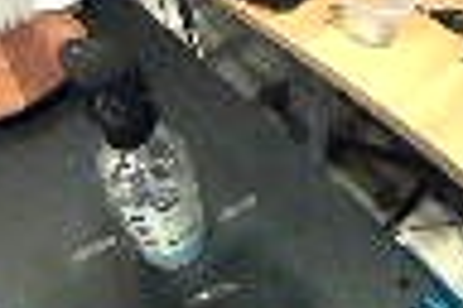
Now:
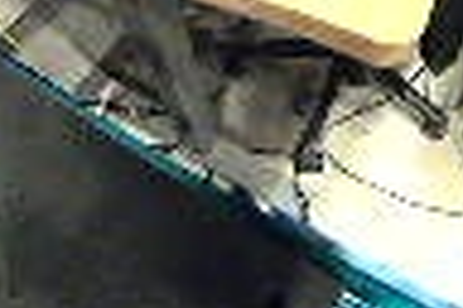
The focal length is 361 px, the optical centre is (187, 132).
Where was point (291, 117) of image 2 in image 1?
[372, 213]
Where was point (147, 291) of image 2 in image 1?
[343, 260]
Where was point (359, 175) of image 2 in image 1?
hidden
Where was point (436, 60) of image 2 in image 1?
out of view
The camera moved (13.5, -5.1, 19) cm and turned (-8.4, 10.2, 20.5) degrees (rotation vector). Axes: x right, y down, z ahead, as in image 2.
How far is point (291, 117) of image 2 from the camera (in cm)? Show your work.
Match in image 1: (372, 213)
Lens distortion: too large to triangulate
Estimated depth ≈ 103.8 cm
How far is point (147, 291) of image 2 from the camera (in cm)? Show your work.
Match in image 1: (343, 260)
Lens distortion: too large to triangulate
Estimated depth ≈ 16.4 cm
